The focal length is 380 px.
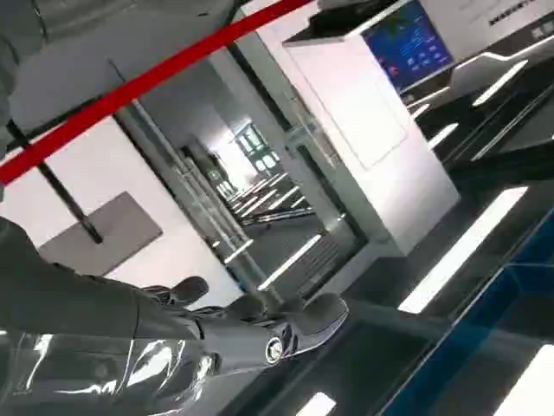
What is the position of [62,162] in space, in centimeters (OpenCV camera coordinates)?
(-163.2, -34.6, 274.7)

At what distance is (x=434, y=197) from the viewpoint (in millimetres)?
3687

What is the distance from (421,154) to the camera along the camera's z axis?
363.7 centimetres

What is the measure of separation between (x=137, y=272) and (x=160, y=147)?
3.580ft

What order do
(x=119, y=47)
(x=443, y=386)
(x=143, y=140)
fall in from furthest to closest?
(x=143, y=140) → (x=119, y=47) → (x=443, y=386)

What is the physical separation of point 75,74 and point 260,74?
5.082ft

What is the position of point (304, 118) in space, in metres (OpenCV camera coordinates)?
(0.230, -0.779, 3.286)

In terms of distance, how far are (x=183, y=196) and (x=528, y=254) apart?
253.2 cm

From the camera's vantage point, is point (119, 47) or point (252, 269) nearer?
point (119, 47)

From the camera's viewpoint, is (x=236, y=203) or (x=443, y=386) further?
(x=236, y=203)

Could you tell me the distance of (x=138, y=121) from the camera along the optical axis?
10.400ft

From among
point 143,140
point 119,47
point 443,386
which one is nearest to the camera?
point 443,386

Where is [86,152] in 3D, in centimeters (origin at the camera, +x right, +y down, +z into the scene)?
(-148.7, -43.0, 283.6)

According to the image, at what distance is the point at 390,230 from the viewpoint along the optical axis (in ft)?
11.31

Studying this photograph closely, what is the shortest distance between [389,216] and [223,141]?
1683 mm

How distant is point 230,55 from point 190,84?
462 mm

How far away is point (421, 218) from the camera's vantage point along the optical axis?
359.8cm

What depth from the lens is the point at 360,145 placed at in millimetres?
3346

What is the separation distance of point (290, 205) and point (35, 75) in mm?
2403

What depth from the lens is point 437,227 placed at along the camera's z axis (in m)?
3.52

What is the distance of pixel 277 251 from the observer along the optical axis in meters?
3.67

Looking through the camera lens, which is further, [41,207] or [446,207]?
[446,207]

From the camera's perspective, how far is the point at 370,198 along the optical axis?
3367mm
